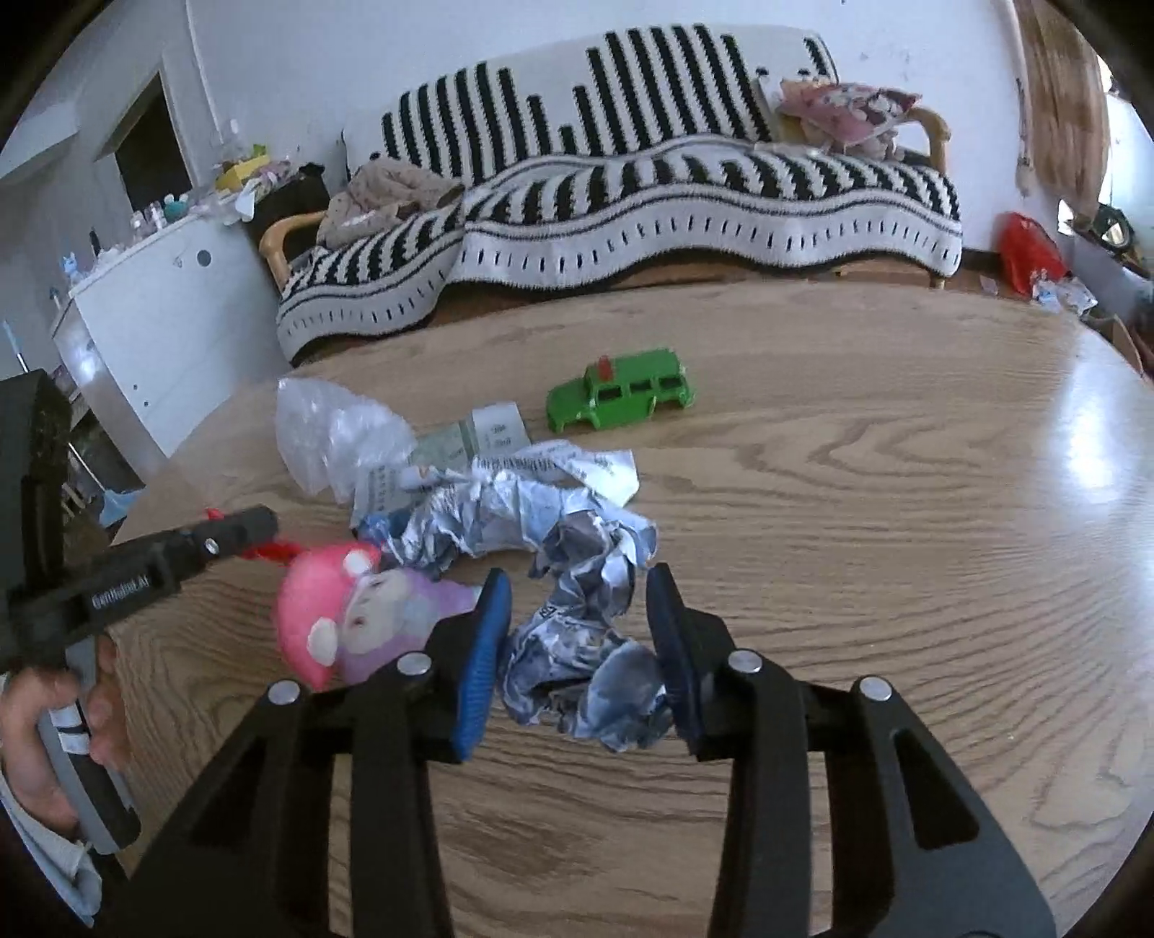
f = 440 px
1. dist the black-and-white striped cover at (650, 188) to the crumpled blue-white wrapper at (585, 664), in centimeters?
83.3
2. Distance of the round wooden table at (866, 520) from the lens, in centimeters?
16.0
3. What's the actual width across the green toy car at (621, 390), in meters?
0.037
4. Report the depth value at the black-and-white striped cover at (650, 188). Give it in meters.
0.692
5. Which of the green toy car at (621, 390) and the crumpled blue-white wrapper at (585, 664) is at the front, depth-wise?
crumpled blue-white wrapper
